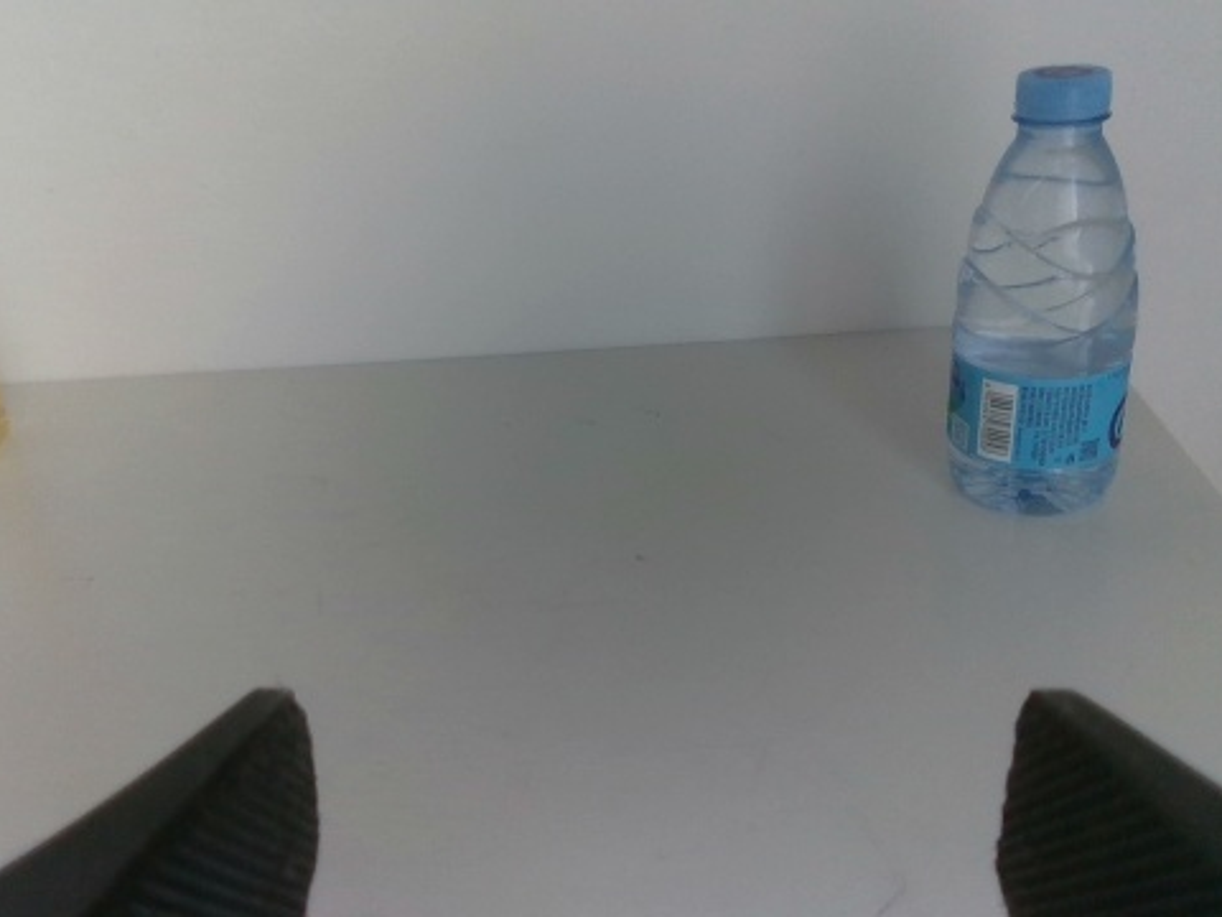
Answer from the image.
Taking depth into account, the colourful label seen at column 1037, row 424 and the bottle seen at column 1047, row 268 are 56 millimeters apart.
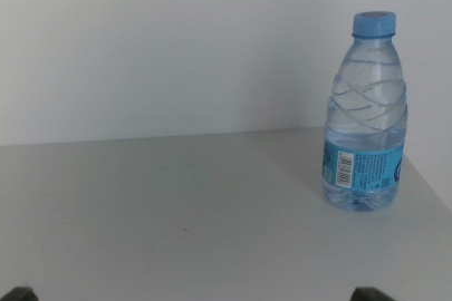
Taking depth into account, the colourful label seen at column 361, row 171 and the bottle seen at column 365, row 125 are 38 millimeters apart.
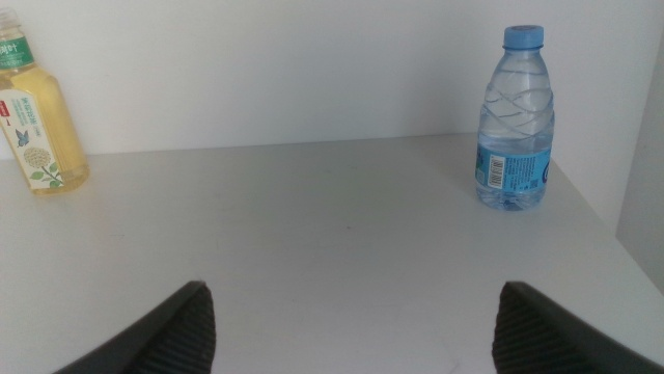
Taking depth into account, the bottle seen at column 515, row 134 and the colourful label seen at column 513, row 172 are 34 millimeters apart.
